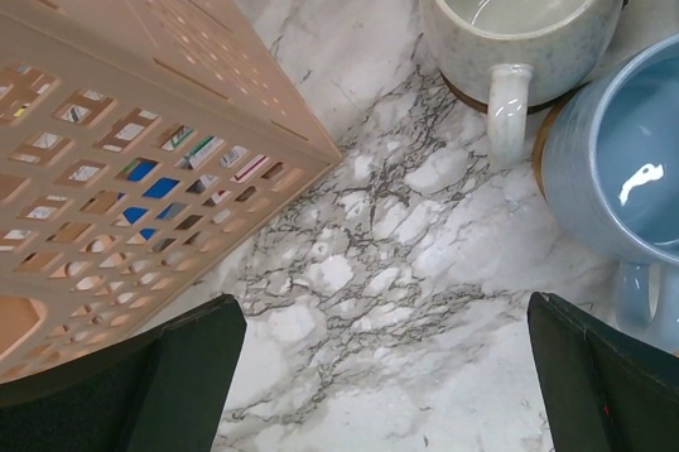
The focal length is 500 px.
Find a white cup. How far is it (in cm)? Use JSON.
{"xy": [520, 8], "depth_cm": 27.6}
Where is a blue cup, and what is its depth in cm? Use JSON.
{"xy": [674, 166], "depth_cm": 26.0}
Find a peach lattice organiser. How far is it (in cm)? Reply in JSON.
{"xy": [158, 135], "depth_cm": 18.4}
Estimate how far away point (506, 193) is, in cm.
29.1
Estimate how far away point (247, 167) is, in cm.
25.8
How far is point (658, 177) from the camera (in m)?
0.26
